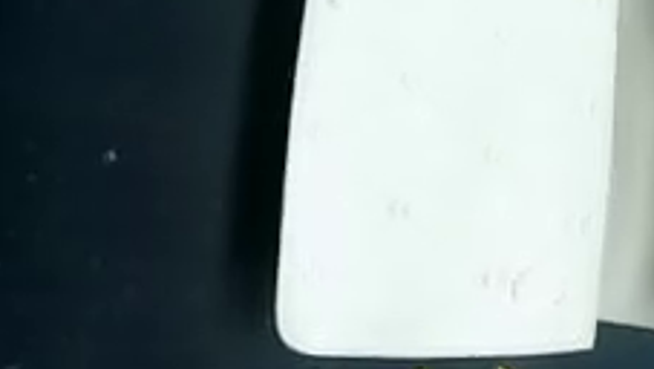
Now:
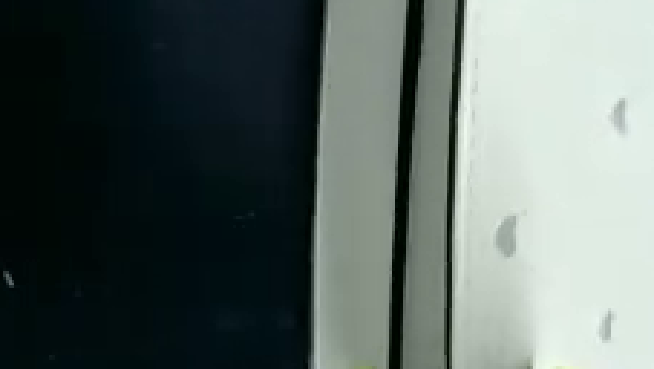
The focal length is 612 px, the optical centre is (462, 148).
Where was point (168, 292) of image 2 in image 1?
[197, 178]
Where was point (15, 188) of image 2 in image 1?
[126, 108]
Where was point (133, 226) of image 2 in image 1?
[185, 138]
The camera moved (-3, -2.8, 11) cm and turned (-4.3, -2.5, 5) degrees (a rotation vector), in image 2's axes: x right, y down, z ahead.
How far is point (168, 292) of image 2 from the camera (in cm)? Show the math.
In image 1: (197, 178)
Lens distortion: too large to triangulate
Depth by eye ≈ 11.8 cm
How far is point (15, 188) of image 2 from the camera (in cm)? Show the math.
In image 1: (126, 108)
Lens distortion: too large to triangulate
Depth by eye ≈ 9.5 cm
